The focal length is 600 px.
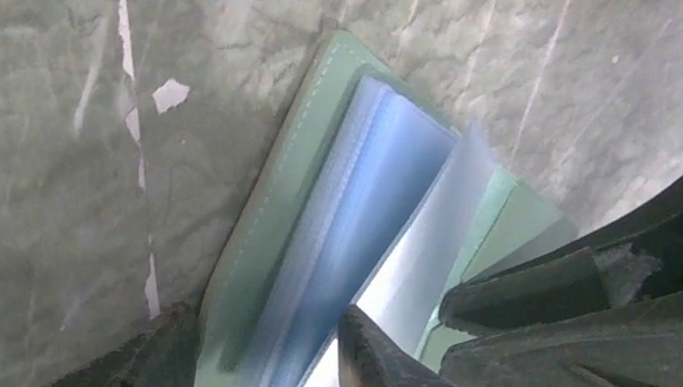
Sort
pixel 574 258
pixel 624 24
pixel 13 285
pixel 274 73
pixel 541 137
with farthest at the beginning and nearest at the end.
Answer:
pixel 624 24, pixel 541 137, pixel 574 258, pixel 274 73, pixel 13 285

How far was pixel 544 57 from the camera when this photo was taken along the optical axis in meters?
0.228

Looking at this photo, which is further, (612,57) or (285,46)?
(612,57)

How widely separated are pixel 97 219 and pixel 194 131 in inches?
1.19

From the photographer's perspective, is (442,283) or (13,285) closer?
(13,285)

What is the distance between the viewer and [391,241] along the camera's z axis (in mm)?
179

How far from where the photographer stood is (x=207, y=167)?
143mm

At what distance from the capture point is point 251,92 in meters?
0.147

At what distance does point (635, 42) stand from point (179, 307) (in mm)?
230

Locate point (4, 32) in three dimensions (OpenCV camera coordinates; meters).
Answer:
(-0.063, -0.030, 0.108)

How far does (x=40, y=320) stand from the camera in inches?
4.84

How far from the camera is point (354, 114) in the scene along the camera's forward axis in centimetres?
16.7

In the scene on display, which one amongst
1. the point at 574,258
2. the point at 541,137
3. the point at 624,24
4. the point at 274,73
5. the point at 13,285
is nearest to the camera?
the point at 13,285

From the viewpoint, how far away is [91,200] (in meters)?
0.125

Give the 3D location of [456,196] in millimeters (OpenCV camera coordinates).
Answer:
(37, 1, 197)

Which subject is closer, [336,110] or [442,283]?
[336,110]

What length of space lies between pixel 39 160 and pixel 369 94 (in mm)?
88

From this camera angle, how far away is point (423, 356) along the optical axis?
217 mm

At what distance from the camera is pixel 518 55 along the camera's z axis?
21.6cm

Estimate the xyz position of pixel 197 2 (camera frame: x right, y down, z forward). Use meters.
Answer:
(-0.032, -0.042, 0.133)

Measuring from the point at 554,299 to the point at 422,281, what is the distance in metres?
0.048

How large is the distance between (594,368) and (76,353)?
14.2 cm
